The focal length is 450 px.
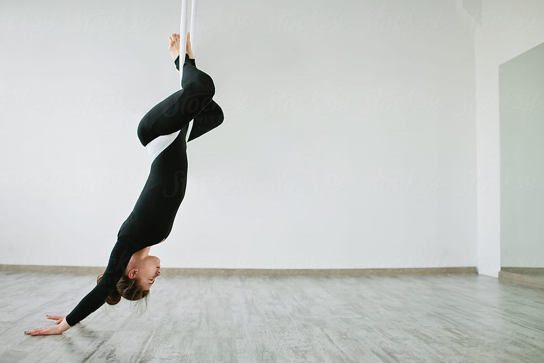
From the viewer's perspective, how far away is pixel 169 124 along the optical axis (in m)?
2.50

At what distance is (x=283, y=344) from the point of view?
2.46 m

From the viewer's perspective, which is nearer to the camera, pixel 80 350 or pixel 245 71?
pixel 80 350

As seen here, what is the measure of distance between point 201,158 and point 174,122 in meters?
2.71

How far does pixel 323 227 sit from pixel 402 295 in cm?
150

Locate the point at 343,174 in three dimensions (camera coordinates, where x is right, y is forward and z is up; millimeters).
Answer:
(858, 5353, 78)

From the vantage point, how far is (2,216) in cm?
505

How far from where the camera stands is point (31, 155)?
5.13 m

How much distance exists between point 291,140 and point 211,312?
8.61 ft

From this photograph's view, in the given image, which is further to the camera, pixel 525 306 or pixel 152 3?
pixel 152 3

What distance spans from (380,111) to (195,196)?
246cm

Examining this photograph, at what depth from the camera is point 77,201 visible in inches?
201

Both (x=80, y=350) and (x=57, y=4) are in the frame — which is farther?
(x=57, y=4)

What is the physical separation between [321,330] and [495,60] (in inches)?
161

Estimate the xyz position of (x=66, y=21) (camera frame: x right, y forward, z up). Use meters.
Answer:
(-2.43, 5.27, 1.89)

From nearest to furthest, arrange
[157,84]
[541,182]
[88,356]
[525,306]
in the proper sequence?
[88,356]
[525,306]
[541,182]
[157,84]

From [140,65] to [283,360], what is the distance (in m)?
4.14

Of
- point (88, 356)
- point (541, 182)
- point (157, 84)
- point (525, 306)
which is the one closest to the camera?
point (88, 356)

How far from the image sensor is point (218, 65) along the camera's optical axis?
5.29 metres

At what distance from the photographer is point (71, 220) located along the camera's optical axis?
16.7 ft

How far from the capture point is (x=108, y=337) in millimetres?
2555

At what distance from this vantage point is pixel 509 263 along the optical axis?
4862mm

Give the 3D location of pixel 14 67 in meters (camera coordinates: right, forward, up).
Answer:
(-3.00, 5.21, 1.33)
